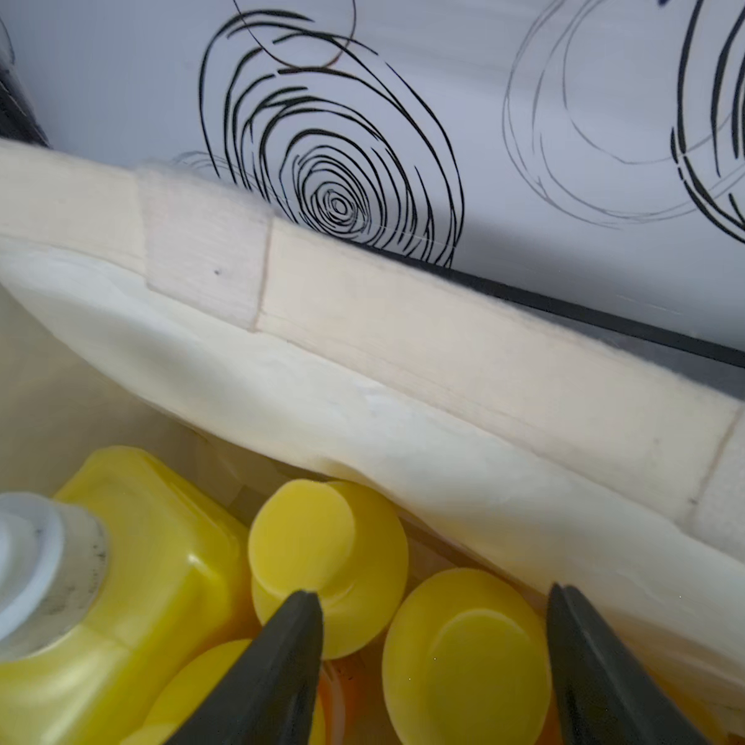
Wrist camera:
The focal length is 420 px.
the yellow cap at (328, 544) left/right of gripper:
left
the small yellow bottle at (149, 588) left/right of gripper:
left
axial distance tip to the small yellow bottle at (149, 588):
0.02 meters
